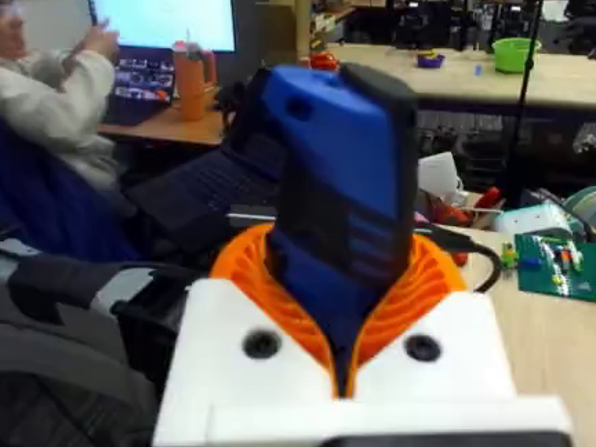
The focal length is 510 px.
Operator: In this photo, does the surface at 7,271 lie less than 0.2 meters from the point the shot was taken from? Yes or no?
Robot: No
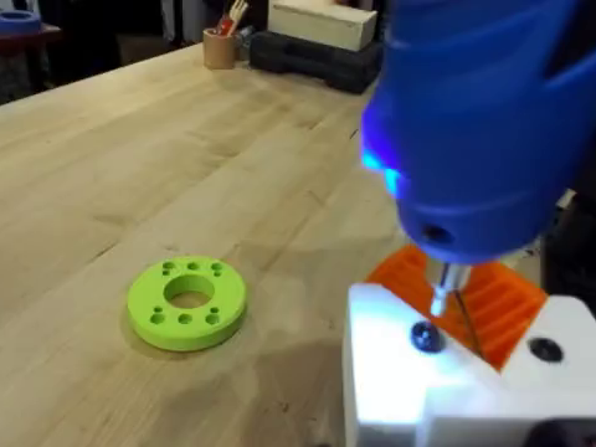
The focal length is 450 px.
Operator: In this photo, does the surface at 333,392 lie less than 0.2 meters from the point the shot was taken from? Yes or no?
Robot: No
